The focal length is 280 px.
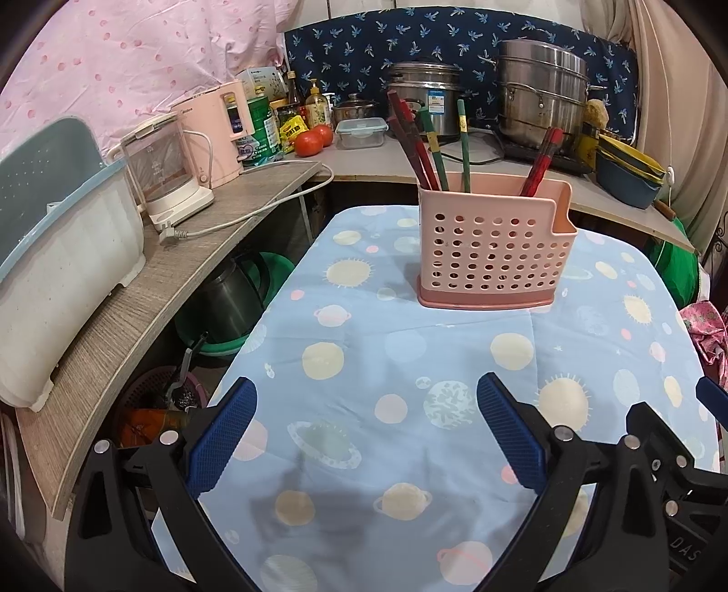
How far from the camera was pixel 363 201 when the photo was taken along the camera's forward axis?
69.6cm

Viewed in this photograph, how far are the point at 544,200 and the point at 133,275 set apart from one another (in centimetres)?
55.1

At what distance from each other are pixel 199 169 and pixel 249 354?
48.6 cm

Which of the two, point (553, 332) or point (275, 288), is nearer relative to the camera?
point (553, 332)

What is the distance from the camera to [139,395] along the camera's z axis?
465mm

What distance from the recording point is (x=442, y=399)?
0.243 meters

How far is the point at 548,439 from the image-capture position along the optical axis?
0.196 feet

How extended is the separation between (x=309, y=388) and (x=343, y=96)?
117.5 cm

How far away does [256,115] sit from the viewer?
60.3 cm

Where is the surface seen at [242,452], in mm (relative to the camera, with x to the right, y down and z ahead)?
(-116, 148, 216)

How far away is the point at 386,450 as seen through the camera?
214 millimetres

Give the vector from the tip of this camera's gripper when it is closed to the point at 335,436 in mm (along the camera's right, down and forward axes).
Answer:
(-26, 91, 97)

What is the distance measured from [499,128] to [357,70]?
2.054ft

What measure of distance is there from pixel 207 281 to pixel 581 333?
0.639 m

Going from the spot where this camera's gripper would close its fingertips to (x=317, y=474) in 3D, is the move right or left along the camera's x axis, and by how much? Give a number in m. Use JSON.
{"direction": "left", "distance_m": 0.040}

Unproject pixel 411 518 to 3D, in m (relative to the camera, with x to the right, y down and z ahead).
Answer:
(0.037, 0.176, 0.167)

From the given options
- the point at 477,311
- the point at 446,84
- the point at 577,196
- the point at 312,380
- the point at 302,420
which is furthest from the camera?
the point at 446,84

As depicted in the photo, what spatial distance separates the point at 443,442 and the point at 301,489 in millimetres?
128

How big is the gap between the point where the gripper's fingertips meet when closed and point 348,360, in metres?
0.160

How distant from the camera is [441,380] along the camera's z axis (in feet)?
0.845

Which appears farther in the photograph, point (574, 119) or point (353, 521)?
point (574, 119)

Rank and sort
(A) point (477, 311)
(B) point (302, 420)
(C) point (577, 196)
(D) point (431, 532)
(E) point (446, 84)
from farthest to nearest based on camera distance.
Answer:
1. (E) point (446, 84)
2. (C) point (577, 196)
3. (A) point (477, 311)
4. (B) point (302, 420)
5. (D) point (431, 532)

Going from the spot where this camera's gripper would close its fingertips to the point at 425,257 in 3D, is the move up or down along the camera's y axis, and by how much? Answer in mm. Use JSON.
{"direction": "up", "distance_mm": 76}

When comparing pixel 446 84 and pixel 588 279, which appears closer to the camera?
pixel 588 279

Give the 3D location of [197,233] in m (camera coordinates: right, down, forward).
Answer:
(-0.266, -0.099, 0.382)

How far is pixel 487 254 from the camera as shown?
26.8 centimetres

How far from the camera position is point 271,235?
28.37 inches
